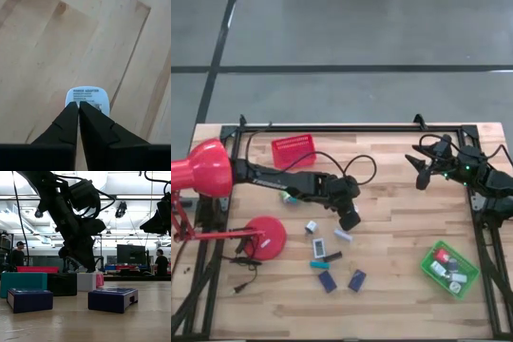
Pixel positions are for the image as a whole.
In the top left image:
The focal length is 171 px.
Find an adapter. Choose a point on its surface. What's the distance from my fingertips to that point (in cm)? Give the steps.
Where the fingertips would meet: pixel (78, 107), depth ≈ 11.0 cm
Adapter: pixel (88, 94), depth ≈ 12.2 cm
Forward = object depth - fingertip depth = 12.2 - 11.0 = 1.2 cm
Right of the fingertips ≈ 0.8 cm
Down from the fingertips ≈ -0.7 cm
Distance = √(forward² + right² + down²) = √(1.2² + 0.8² + (-0.7)²) = 1.6 cm
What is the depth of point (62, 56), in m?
0.156
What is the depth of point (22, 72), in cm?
14.8
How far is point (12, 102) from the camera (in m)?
0.142
